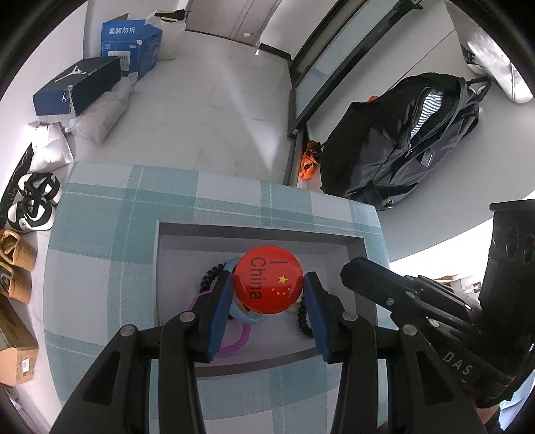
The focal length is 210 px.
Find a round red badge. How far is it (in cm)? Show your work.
Pixel: (268, 274)
Edge pixels: (268, 246), (268, 313)
Apparent size = 313 − 246 = 67 px
Physical size ≈ 4.1 cm
Distance = focal length × physical size / apparent size = 210 × 4.1 / 67 = 12.9 cm
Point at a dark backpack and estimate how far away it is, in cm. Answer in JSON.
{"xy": [372, 162], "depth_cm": 38.6}
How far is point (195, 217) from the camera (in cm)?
19.0
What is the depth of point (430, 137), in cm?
28.6
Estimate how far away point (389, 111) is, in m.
0.290
